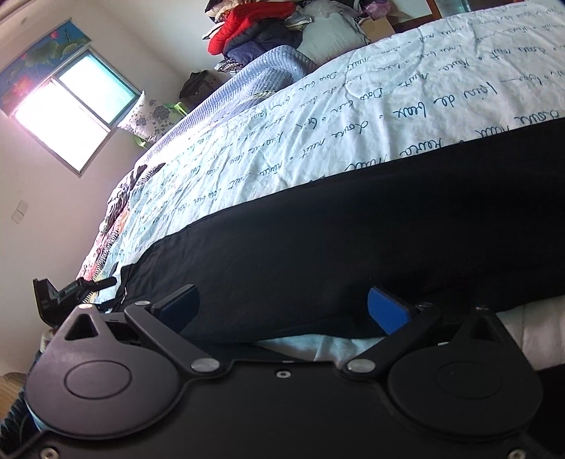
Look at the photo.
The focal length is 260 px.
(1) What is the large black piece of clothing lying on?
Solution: a bed with a patterned cover
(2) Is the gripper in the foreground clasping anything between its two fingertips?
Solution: no, its fingers are spread apart
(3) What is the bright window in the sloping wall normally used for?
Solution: letting in daylight
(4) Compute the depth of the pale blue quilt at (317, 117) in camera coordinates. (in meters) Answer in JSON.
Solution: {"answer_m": 0.319}
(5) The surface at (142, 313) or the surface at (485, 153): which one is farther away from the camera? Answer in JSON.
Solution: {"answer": "surface at (485, 153)"}
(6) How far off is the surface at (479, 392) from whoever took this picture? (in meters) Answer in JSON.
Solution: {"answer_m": 0.039}
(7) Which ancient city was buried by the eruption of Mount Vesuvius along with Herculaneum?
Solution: The Roman city of Pompeii was buried by the eruption in 79 AD.
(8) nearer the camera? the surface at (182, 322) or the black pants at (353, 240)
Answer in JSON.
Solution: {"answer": "surface at (182, 322)"}
